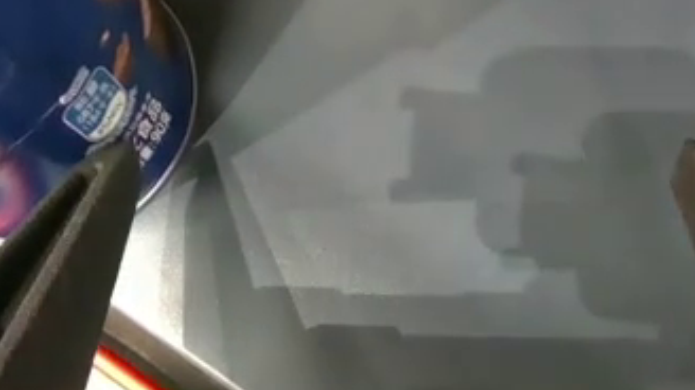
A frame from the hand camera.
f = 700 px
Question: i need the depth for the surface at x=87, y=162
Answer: about 11.6 centimetres

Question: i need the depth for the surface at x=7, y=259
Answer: about 9.0 centimetres

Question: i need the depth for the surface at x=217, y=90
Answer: about 15.8 centimetres

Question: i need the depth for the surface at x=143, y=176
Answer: about 14.3 centimetres

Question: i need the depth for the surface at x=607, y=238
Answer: about 14.5 centimetres

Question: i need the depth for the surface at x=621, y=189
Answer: about 14.8 centimetres

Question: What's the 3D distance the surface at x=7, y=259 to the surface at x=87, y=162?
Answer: about 2.9 centimetres

